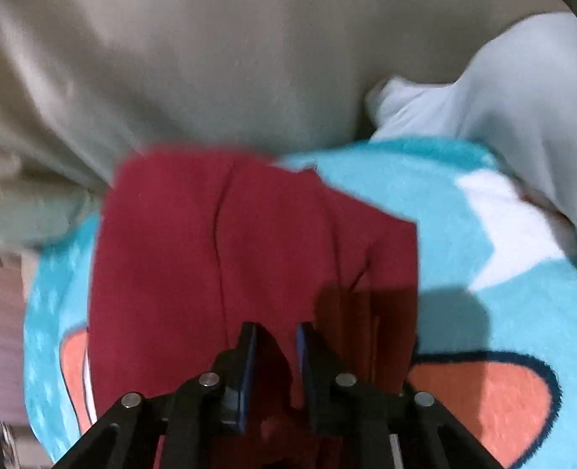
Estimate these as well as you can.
> Find the depth of pixel (415, 213). Measure in millimetres.
155 millimetres
> Tell me the distance between the camera and pixel (241, 219). Measure in millimetres.
149 millimetres
> Camera distance of pixel (128, 384)? Measure in millimetres.
113 millimetres
> When you look at this picture and think about how far things are from the camera, which would you say is nearer, pixel (256, 71) or pixel (366, 223)?
Pixel (366, 223)
> depth of pixel (99, 346)
Measure in millimetres.
125 millimetres
> What is the distance between the camera and pixel (93, 92)? Measure in millimetres.
174 millimetres
